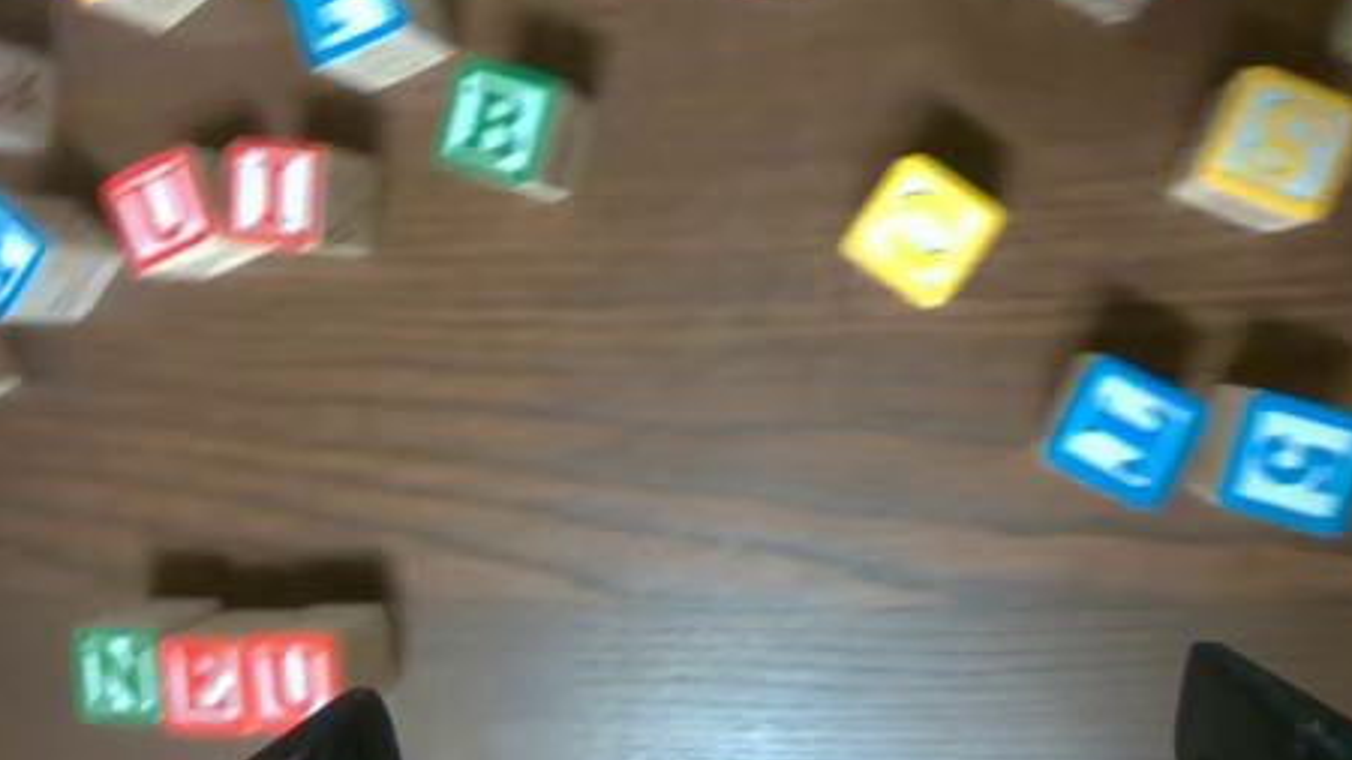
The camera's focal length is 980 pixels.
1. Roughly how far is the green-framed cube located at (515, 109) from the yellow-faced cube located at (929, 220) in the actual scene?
Approx. 116 millimeters
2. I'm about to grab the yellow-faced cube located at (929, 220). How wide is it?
Approx. 31 millimeters
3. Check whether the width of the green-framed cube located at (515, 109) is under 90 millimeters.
Yes
